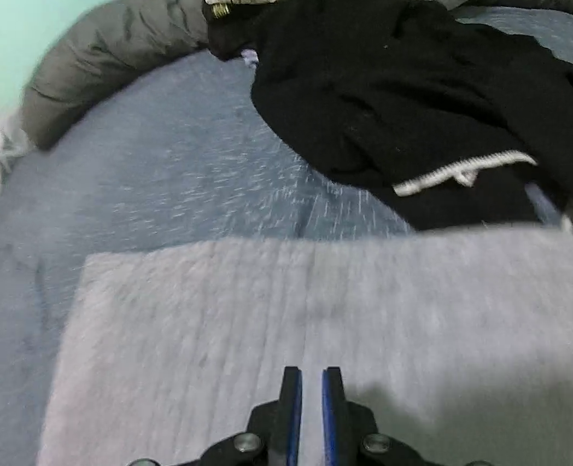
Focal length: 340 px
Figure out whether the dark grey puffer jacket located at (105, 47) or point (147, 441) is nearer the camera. point (147, 441)
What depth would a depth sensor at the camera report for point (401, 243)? roughly 18.7 centimeters
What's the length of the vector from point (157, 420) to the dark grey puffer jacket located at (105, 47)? roughly 71.4 centimeters
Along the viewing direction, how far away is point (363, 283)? roughly 18.1 centimeters
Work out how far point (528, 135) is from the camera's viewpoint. roughly 18.9 centimeters
